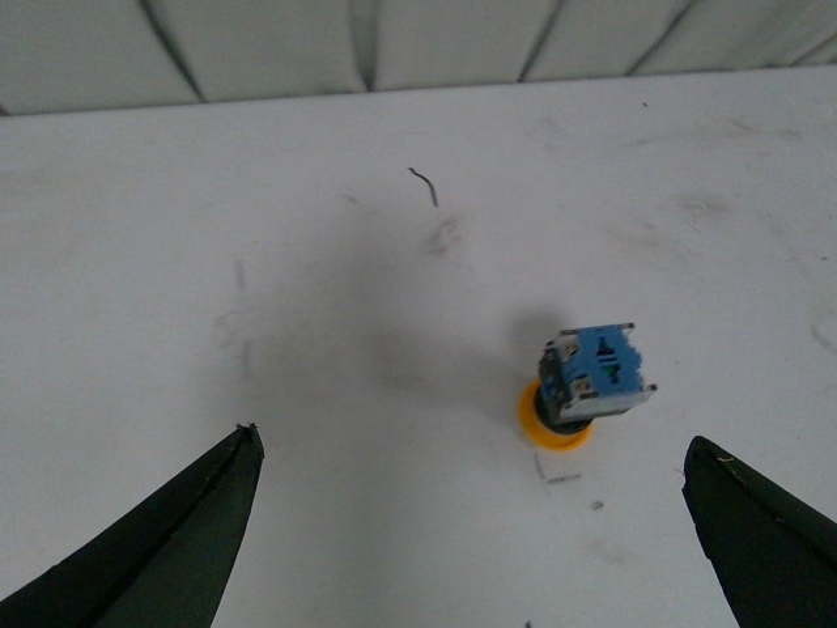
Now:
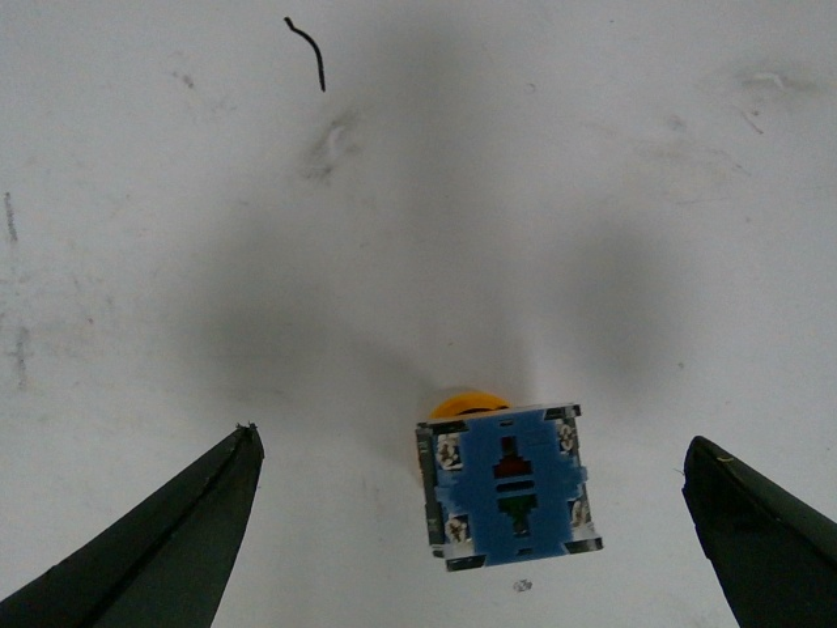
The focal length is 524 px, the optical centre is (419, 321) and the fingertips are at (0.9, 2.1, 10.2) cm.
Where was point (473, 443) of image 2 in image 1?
[584, 339]
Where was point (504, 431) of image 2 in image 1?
[598, 334]
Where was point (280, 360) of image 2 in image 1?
[419, 359]
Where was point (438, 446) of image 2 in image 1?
[563, 345]
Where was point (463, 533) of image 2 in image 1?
[584, 384]
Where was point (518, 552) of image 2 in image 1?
[615, 390]
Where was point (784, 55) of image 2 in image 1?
[705, 192]
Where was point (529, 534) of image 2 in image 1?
[618, 381]
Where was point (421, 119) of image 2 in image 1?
[498, 222]
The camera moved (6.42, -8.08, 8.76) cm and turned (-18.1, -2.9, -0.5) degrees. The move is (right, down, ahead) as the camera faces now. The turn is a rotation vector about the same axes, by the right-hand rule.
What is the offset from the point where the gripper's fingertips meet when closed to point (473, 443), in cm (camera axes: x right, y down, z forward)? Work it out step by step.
Match in image 1: (584, 339)
Lens distortion: small
With the camera's turn undone = (584, 339) rotated by (18.1, 2.9, 0.5) degrees = (622, 170)
Shift in y = 170 - 443 = -273 px
Pixels from centre = 170 - 321 = -151 px
Depth = (focal length * move down - pixels from centre * move ahead) / shift = (524 * (-8.08) - (-151) * 8.76) / (-273) = (-4233.92 - (-1322.76)) / (-273) = -2911.16 / (-273) = 10.7 cm
Right of the camera = (x - centre x) * depth / focal length = (473 - 419) * 10.7 / 524 = 1.1 cm
Down from the camera = (y - centre y) * depth / focal length = (443 - 321) * 10.7 / 524 = 2.5 cm
Offset = (right, down, depth) - fingertips = (1.1, 2.5, 10.7) - (0.9, 2.1, 10.2) = (0.2, 0.4, 0.5) cm
Between the fingers? yes
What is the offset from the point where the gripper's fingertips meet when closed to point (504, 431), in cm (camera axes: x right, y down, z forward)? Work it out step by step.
Match in image 1: (598, 334)
Lens distortion: small
With the camera's turn undone = (598, 334) rotated by (18.1, 2.9, 0.5) degrees = (638, 164)
Shift in y = 164 - 431 = -267 px
Pixels from centre = 164 - 321 = -157 px
Depth = (focal length * move down - pixels from centre * move ahead) / shift = (524 * (-8.08) - (-157) * 8.76) / (-267) = (-4233.92 - (-1375.32)) / (-267) = -2858.6 / (-267) = 10.7 cm
Right of the camera = (x - centre x) * depth / focal length = (504 - 419) * 10.7 / 524 = 1.7 cm
Down from the camera = (y - centre y) * depth / focal length = (431 - 321) * 10.7 / 524 = 2.2 cm
Offset = (right, down, depth) - fingertips = (1.7, 2.2, 10.7) - (0.9, 2.1, 10.2) = (0.8, 0.1, 0.5) cm
Between the fingers? yes
